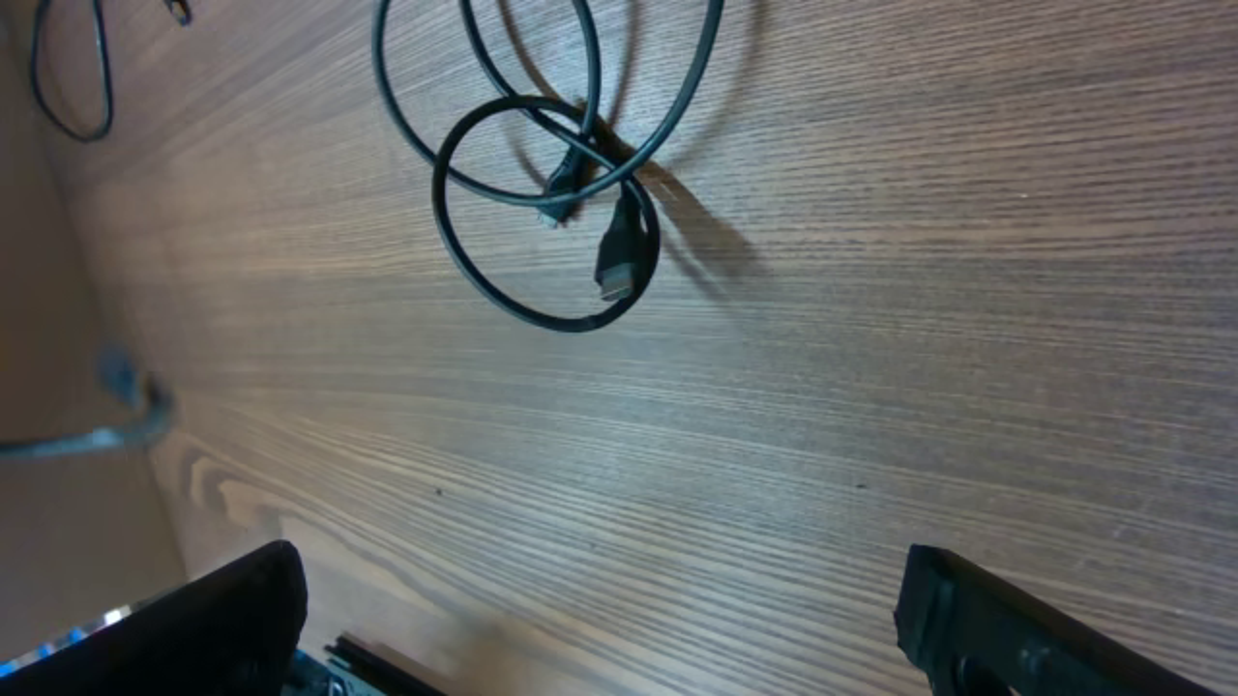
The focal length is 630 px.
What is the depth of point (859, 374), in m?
0.245
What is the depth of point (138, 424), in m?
0.783
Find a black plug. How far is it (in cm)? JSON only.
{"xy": [621, 250], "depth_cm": 27.3}
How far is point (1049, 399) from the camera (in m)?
0.210
